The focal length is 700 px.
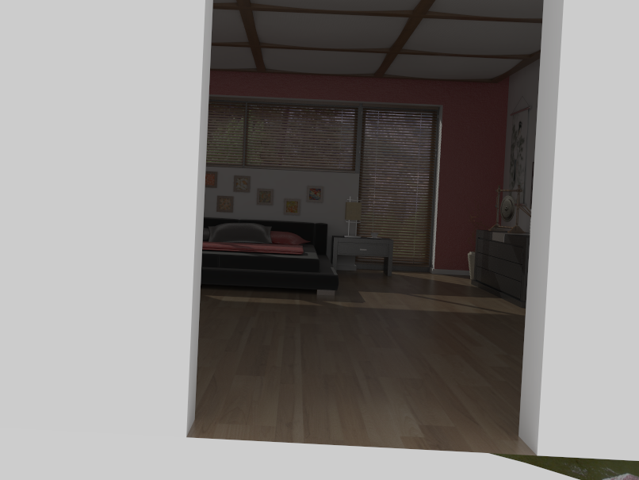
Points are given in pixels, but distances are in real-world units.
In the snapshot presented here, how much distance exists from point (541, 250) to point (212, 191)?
651 cm

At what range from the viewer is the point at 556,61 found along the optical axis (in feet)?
7.92

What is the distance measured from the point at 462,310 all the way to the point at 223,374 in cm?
299

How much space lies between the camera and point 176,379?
2.40m

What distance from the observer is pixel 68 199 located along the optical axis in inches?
92.7

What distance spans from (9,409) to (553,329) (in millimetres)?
1880

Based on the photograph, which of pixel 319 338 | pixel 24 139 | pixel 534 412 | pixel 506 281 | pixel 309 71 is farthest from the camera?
pixel 309 71

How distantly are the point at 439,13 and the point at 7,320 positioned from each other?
4.37 meters

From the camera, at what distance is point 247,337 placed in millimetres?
4200

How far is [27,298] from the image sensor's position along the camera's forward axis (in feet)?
7.77

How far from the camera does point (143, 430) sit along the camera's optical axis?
241 cm

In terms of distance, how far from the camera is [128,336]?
2.39 meters

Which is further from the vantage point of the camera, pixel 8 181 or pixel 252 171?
pixel 252 171

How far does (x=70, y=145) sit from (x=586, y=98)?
1.75m

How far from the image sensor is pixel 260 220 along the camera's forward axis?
28.0 ft

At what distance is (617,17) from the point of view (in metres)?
2.38

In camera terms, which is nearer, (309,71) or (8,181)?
(8,181)

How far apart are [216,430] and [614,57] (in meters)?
1.87

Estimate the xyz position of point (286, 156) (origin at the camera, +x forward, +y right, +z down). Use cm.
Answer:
(897, -42, -107)

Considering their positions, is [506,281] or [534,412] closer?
[534,412]

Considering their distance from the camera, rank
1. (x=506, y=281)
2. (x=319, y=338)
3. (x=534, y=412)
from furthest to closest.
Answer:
(x=506, y=281), (x=319, y=338), (x=534, y=412)

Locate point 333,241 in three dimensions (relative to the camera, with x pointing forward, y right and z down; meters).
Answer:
(8.32, 0.16, 0.02)

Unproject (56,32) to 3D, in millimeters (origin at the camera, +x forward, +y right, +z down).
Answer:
(2322, -889, -703)
